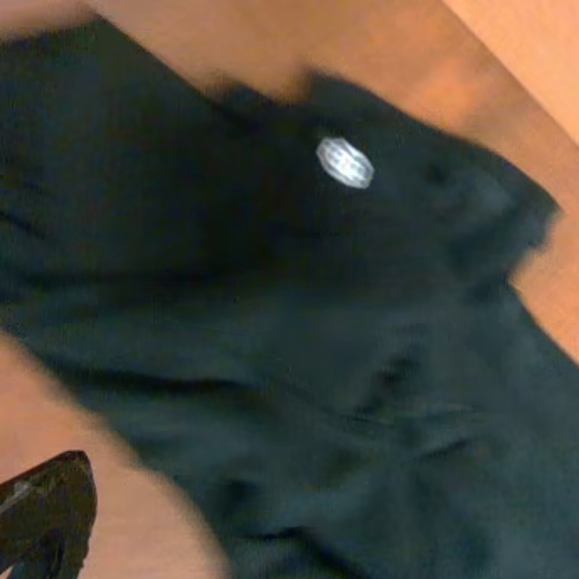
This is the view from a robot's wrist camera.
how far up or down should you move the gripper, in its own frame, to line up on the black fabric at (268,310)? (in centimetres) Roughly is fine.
down 4 cm
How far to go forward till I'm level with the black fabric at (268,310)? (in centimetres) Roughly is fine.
15 cm
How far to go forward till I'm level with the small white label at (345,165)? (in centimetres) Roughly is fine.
20 cm
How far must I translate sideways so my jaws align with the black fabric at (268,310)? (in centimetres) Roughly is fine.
left 4 cm
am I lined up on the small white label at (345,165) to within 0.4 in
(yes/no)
no
